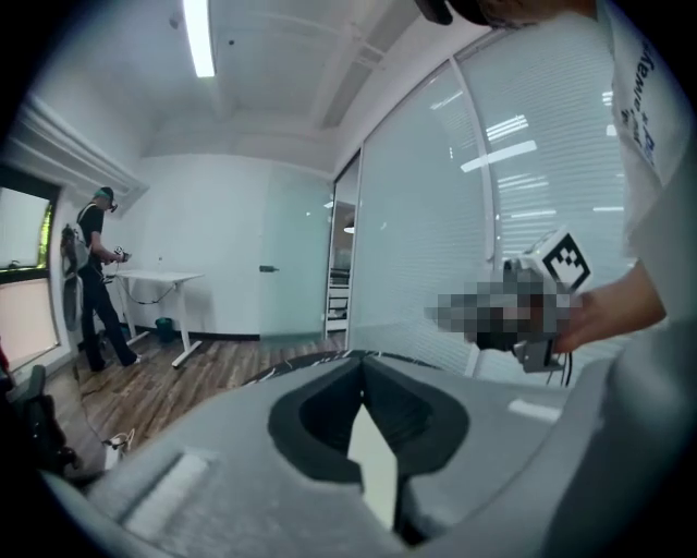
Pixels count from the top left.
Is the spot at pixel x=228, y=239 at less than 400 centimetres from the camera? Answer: yes
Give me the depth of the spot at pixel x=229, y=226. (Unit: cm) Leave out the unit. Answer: 167.3
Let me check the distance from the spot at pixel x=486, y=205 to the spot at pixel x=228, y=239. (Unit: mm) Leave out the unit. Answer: 2348
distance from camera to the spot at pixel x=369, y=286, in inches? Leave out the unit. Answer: 46.3
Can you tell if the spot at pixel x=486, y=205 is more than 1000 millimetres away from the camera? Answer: no
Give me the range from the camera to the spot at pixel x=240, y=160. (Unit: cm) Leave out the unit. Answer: 162.4
